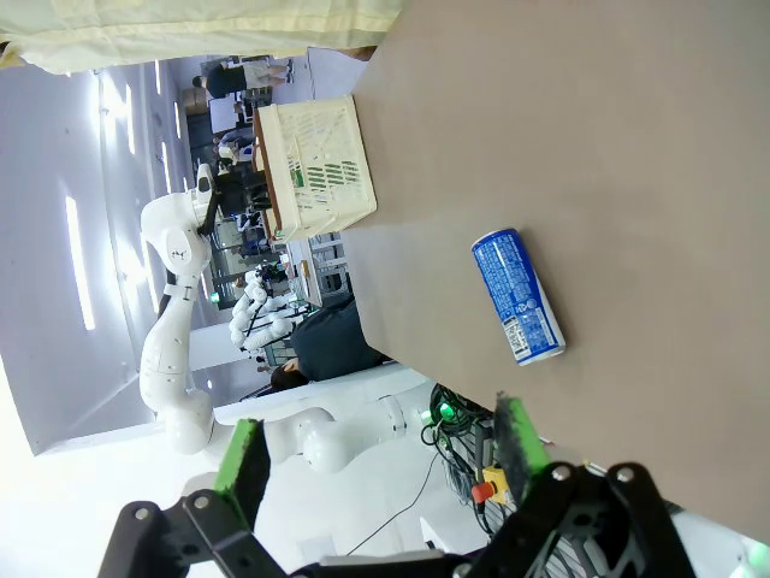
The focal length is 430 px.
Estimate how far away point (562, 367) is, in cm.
42.6
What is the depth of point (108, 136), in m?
3.649
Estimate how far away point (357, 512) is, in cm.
194.7
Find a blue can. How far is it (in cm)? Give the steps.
Pixel: (519, 299)
Edges: (493, 233), (543, 359)
Apparent size = √((543 - 493)² + (359 - 233)²) = 136 px
Physical size ≈ 13.3 cm
Depth = focal length · physical size / apparent size = 430 · 13.3 / 136 = 42.1 cm
